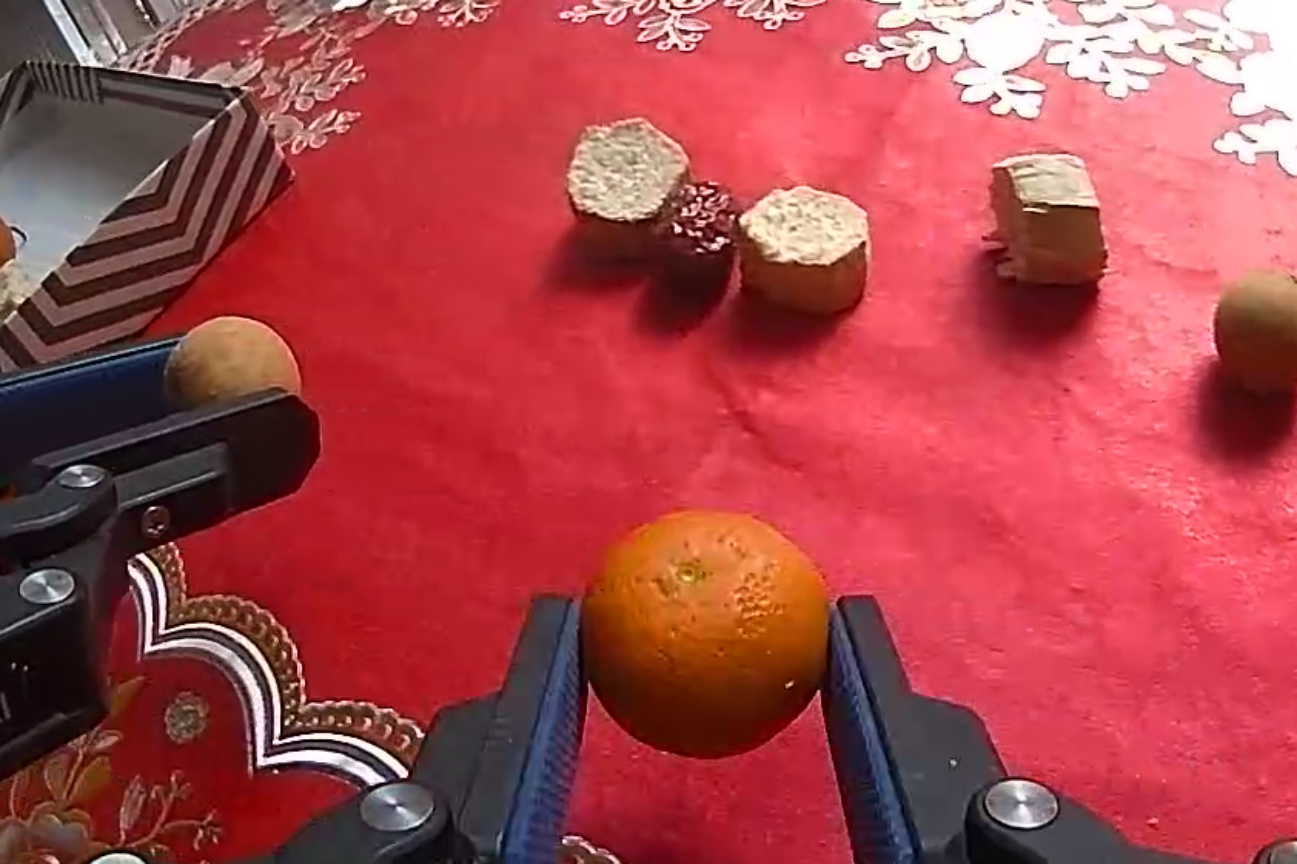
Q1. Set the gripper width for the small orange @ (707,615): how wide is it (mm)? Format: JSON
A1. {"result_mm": 30}

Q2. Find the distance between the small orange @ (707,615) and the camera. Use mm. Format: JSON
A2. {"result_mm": 110}

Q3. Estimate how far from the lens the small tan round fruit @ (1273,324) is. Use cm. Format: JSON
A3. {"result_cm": 15.6}

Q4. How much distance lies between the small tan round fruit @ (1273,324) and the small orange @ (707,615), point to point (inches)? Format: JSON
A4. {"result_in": 4.9}

